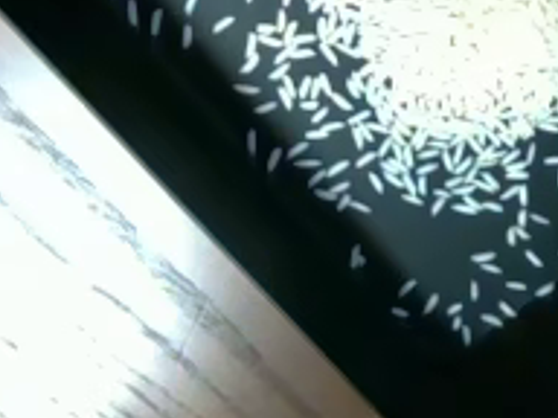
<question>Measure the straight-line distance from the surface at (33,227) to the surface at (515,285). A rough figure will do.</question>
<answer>My estimate is 13 cm.</answer>
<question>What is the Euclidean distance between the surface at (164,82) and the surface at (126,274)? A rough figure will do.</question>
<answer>About 6 cm, straight-line.</answer>
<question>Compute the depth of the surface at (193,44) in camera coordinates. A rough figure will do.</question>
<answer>The camera is 25 cm from the surface at (193,44).</answer>
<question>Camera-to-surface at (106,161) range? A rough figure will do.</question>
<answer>It's about 26 cm away.</answer>
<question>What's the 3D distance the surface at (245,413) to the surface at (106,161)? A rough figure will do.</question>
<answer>Straight line: 9 cm.</answer>
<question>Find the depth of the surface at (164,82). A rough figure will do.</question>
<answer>Somewhere near 25 cm.</answer>
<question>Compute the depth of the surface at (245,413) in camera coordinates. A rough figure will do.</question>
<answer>Approximately 29 cm.</answer>
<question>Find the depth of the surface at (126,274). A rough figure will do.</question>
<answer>About 27 cm from the camera.</answer>
